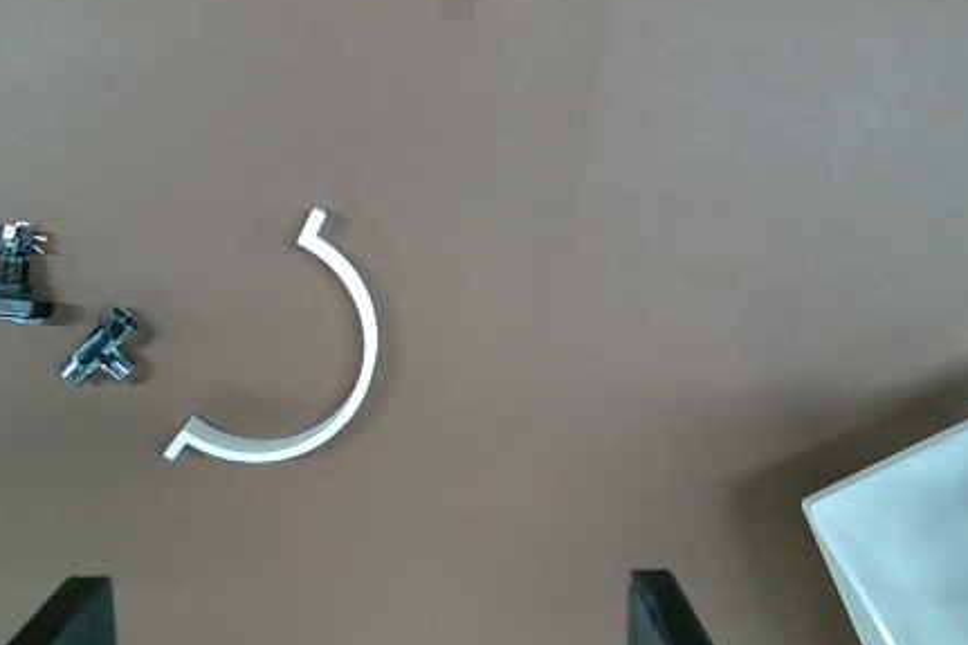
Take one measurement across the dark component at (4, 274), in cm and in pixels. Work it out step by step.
Physical span ≈ 6.2 cm
Opposite edges: (4, 225), (4, 320)
Span in the image = 320 - 225 = 95 px
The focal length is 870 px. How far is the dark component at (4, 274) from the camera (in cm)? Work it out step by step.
Depth = focal length * physical span / span in the image = 870 * 6.2 / 95 = 56.8 cm
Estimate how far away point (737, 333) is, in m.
0.60
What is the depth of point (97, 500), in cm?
60.7
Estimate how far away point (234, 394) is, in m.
0.60
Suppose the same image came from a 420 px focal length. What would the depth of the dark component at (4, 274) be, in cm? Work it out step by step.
Depth = focal length * physical span / span in the image = 420 * 6.2 / 95 = 27.4 cm
